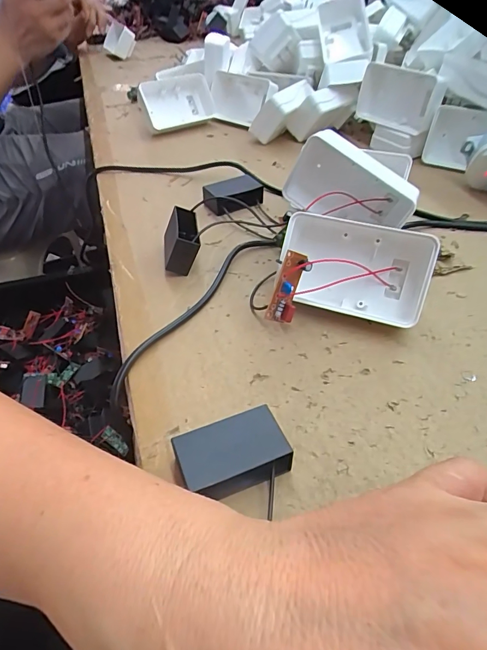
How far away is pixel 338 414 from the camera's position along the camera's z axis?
0.711 feet

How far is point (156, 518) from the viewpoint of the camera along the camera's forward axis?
12.1cm

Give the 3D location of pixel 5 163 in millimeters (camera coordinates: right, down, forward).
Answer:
(-469, -319, 812)

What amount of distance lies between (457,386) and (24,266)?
3.458 feet

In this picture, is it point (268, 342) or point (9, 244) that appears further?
point (9, 244)

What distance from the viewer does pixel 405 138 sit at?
0.434 m

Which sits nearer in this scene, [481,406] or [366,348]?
[481,406]

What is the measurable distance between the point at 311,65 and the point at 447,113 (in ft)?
0.634

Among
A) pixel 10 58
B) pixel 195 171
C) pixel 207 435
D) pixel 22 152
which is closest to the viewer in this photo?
pixel 207 435

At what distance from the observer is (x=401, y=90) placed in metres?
0.444

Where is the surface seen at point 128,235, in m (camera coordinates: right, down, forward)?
(-0.098, -0.075, 0.348)

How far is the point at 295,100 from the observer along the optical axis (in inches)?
18.74

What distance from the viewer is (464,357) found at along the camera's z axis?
0.796ft

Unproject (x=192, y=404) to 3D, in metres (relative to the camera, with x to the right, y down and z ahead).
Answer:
(-0.027, 0.043, 0.221)

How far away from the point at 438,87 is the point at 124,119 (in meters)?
0.410

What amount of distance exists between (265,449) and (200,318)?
11.5cm

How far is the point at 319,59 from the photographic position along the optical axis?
1.719 ft

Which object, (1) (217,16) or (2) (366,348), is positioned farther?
(1) (217,16)

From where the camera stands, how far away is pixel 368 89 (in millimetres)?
470

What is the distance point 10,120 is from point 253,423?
1128 millimetres

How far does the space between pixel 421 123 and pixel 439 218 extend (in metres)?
0.149

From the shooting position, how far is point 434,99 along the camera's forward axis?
16.30 inches

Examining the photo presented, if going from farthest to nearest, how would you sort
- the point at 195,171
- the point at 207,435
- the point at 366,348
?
the point at 195,171, the point at 366,348, the point at 207,435
